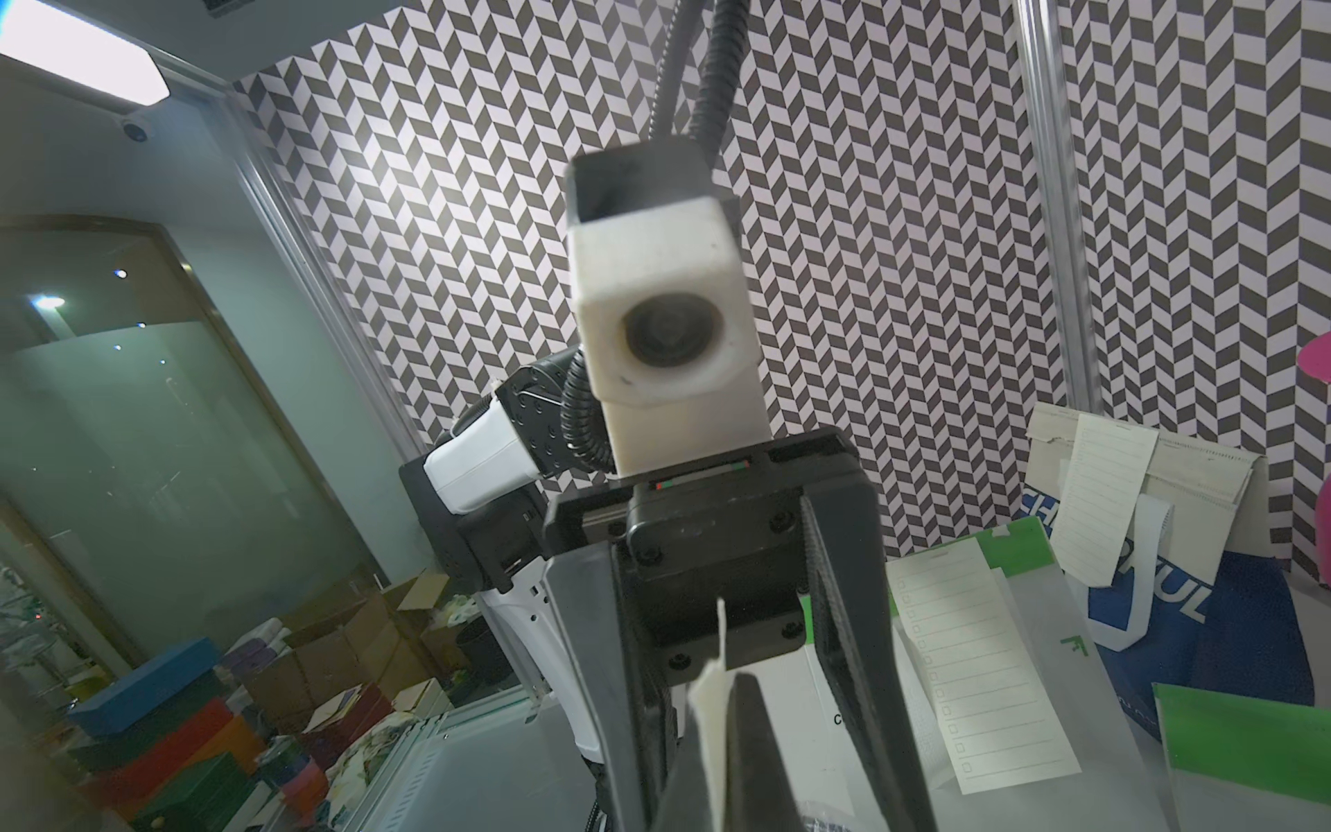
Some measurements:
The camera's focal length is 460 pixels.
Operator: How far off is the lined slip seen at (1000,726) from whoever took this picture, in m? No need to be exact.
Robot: Around 0.28 meters
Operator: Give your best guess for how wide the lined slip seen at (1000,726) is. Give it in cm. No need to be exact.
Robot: Around 6 centimeters
